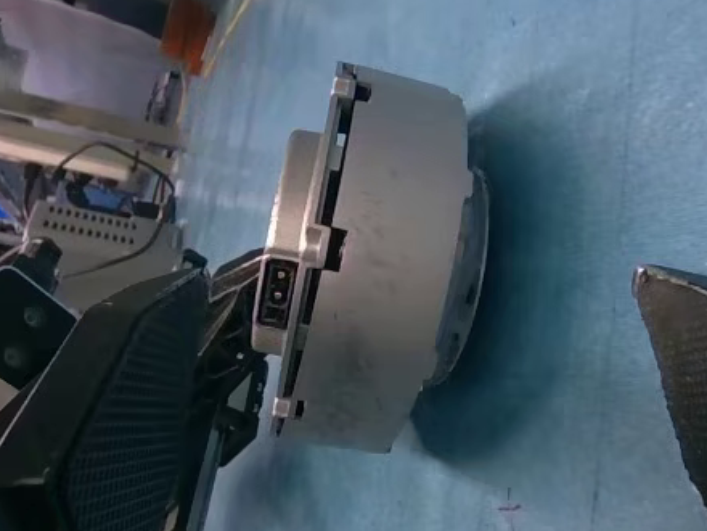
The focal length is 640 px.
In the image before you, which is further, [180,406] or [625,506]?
[625,506]

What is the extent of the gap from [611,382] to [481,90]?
0.097m

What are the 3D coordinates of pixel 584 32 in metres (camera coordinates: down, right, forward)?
(-0.054, 0.053, 0.142)

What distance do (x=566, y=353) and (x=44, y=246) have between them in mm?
226

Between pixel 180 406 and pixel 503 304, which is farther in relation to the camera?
pixel 503 304

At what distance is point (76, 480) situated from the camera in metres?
0.061

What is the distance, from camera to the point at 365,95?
13.7 cm

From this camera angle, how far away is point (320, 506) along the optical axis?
23.9cm

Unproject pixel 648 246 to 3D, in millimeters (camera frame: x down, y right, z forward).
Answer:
(-3, 54, 115)

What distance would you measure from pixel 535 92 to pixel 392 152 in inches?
1.99

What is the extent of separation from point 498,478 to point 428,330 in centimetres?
4.1

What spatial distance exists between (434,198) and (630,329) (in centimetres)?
4.3

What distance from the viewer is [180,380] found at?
0.090 m

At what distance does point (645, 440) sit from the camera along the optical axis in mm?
109

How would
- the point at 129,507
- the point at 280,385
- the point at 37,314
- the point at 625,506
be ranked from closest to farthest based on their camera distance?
the point at 129,507
the point at 625,506
the point at 280,385
the point at 37,314

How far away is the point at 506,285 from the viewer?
15.2 cm

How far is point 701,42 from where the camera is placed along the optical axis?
0.363 feet

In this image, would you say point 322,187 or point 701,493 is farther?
point 322,187

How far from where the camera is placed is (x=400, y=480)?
187 mm

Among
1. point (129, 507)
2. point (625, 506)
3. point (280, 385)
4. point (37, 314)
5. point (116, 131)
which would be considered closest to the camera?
point (129, 507)

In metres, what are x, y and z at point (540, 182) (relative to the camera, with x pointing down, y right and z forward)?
(-0.019, 0.044, 0.147)

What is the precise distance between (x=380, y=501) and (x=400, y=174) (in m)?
0.114

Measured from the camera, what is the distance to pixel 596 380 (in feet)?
0.396
